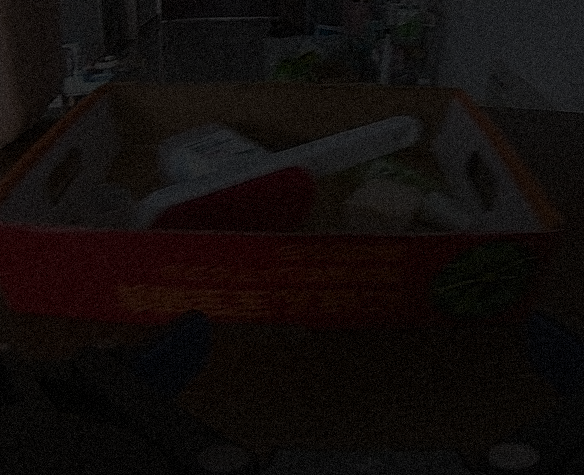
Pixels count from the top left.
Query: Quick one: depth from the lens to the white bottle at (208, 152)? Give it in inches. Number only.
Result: 14.4
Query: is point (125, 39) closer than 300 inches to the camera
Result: Yes.
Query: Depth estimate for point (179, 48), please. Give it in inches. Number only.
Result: 142.9
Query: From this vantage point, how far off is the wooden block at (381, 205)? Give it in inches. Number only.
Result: 12.8
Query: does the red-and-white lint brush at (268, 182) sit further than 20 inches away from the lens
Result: No.
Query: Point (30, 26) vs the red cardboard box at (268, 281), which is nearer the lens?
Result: red cardboard box at (268, 281)
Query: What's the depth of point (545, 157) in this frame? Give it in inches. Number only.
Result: 18.3
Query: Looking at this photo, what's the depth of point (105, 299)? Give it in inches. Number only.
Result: 10.6
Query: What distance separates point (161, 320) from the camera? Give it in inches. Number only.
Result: 10.9
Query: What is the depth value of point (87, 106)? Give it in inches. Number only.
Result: 15.4
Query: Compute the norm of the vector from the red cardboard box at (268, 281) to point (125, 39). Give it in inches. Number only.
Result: 163.7
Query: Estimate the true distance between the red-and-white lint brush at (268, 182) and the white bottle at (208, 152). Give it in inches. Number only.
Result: 2.9
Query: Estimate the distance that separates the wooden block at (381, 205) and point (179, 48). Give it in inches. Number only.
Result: 146.8
